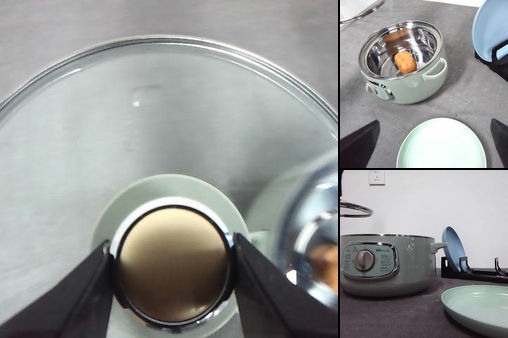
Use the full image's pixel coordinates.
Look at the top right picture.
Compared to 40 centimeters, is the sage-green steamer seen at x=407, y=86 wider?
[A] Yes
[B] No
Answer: B
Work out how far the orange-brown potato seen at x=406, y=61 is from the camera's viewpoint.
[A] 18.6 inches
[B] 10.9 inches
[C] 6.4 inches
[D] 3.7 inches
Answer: A
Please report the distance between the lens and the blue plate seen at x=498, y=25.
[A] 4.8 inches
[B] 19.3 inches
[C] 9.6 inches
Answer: B
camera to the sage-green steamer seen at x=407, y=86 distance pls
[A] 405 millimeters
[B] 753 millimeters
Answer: A
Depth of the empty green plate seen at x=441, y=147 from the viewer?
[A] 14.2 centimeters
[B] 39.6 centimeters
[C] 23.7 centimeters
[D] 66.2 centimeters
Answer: B
